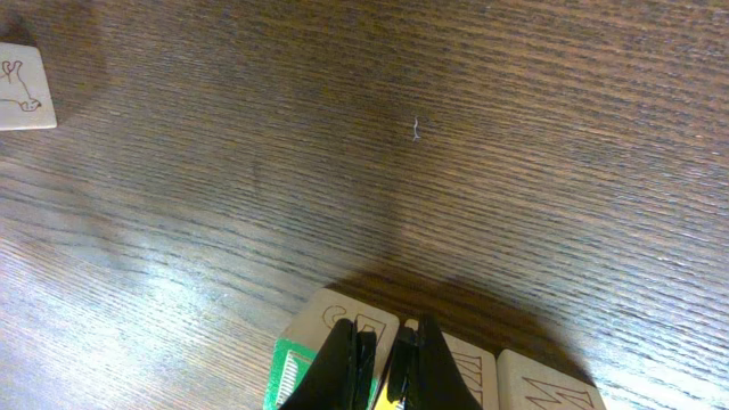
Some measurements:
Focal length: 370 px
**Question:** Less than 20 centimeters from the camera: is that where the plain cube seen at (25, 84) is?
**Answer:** Yep

